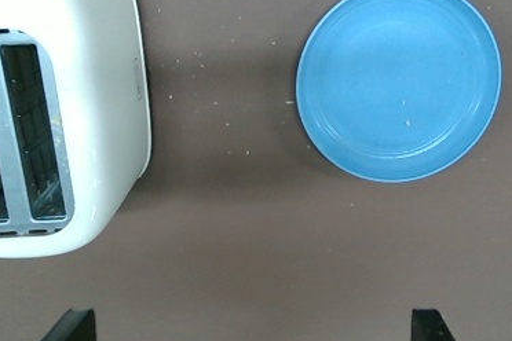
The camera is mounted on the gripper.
What's the distance from my viewpoint to the white toaster at (17, 50)? I need it in millimeters. Leave out the unit.

375

Range to the blue plate at (399, 70)? I need it in millimeters. Leave out the unit.

527

What side-to-side motion aligns the claw with the white toaster at (17, 50)? I need it in millimeters. Leave out the unit. Count right as positive.

-183

